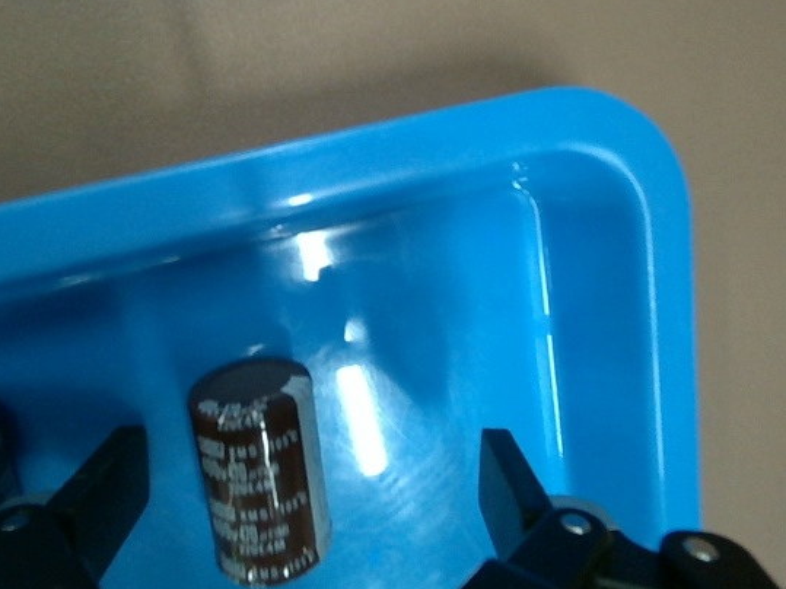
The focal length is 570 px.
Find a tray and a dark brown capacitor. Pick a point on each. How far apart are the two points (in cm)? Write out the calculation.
Tray: at (461, 133), depth ~ 11.6 cm
Dark brown capacitor: at (257, 481), depth ~ 12.3 cm
Gap across the image ~ 8.6 cm
Depth gap = 12.3 - 11.6 = 0.7 cm
Total distance = sqrt(gap across the image**2 + depth gap**2) = sqrt(8.6**2 + 0.7**2) = 8.6 cm
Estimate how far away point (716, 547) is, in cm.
9.5
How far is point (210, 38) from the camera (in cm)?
13.1
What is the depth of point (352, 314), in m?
0.154
